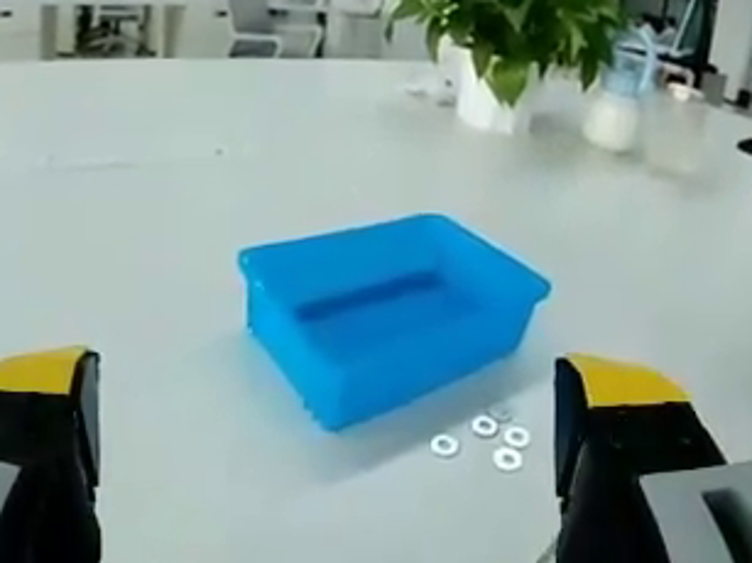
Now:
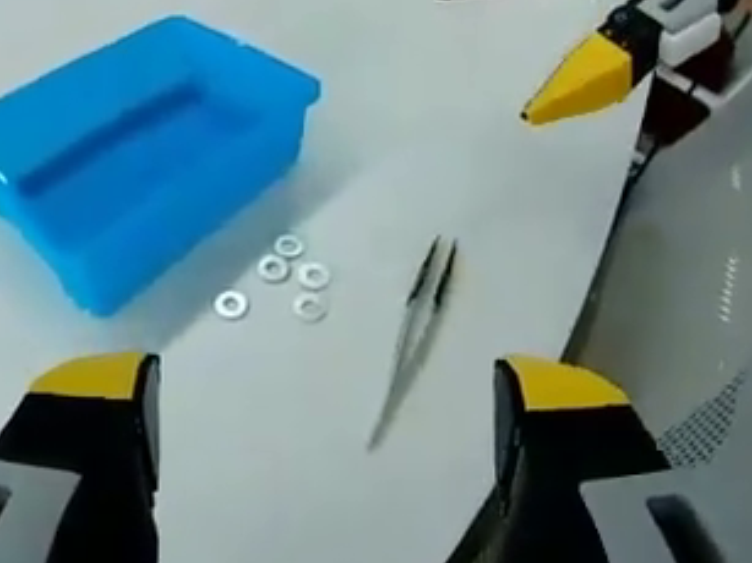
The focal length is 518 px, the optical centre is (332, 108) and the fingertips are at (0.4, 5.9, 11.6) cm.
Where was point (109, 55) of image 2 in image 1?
[377, 232]
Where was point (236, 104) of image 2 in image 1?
[470, 294]
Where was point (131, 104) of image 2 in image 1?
[386, 276]
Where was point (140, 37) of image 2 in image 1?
[404, 224]
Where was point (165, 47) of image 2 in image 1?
[421, 237]
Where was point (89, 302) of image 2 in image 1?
[325, 417]
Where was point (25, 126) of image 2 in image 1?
[302, 268]
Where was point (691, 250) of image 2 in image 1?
out of view
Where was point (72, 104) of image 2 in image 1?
[340, 263]
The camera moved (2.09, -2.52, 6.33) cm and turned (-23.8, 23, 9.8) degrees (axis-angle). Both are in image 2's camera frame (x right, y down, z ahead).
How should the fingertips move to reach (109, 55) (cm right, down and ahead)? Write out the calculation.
In image 1: (377, 232)
Lens distortion: too large to triangulate
Estimated depth: about 28.7 cm
Right of the camera: about -13.3 cm
Down from the camera: about -3.2 cm
Offset = (right, down, depth) - fingertips = (-13.3, -3.2, 28.7) - (0.4, 5.9, 11.6) = (-13.7, -9.1, 17.1) cm
Between the fingers? no
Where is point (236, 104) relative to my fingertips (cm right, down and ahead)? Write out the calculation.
In image 1: (470, 294)
Lens distortion: too large to triangulate
Estimated depth: about 32.8 cm
Right of the camera = (x - centre x) * depth / focal length = (236 - 332) * 32.8 / 518 = -6.1 cm
Down from the camera = (y - centre y) * depth / focal length = (104 - 108) * 32.8 / 518 = -0.3 cm
Offset = (right, down, depth) - fingertips = (-6.1, -0.3, 32.8) - (0.4, 5.9, 11.6) = (-6.5, -6.2, 21.2) cm
Between the fingers? no
